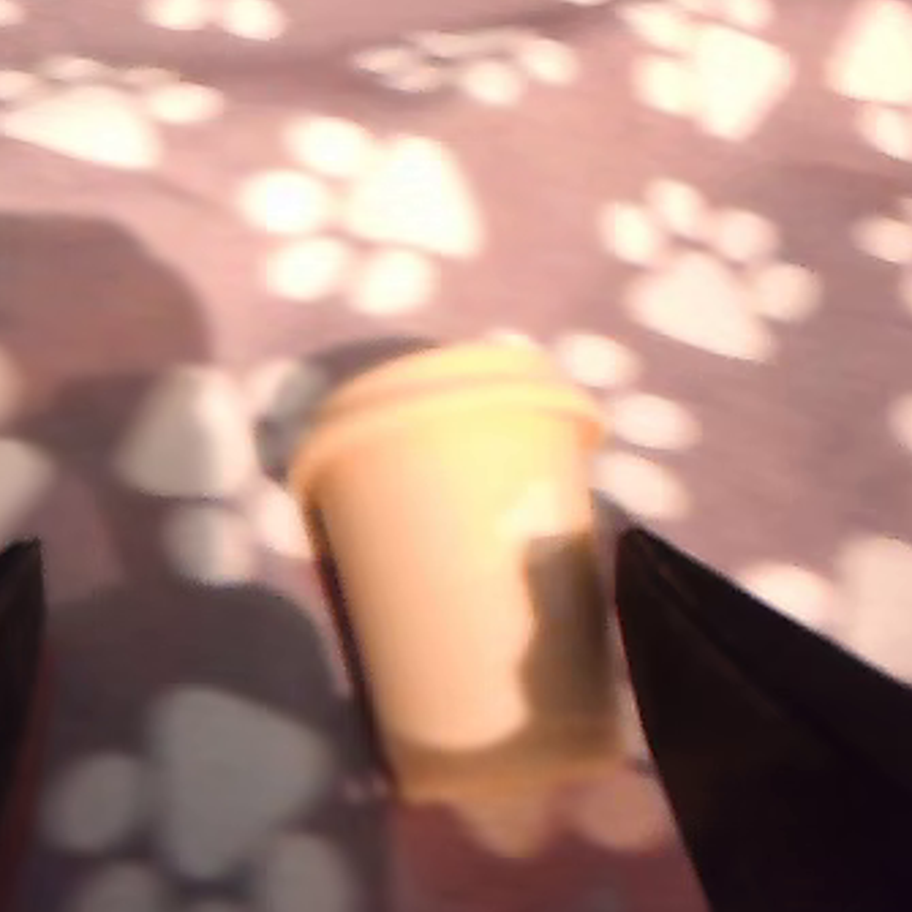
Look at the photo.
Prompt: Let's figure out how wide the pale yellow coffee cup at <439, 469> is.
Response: The pale yellow coffee cup at <439, 469> measures 2.8 centimeters across.

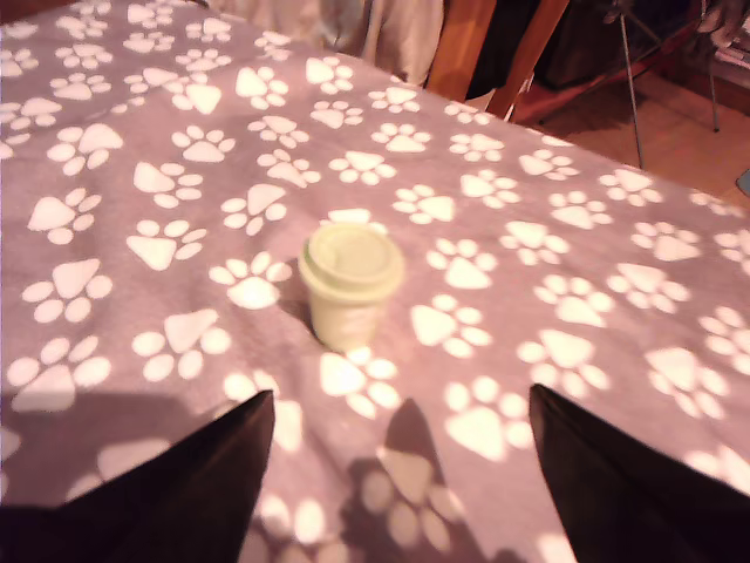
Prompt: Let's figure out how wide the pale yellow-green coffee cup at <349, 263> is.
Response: The pale yellow-green coffee cup at <349, 263> measures 3.3 centimeters across.

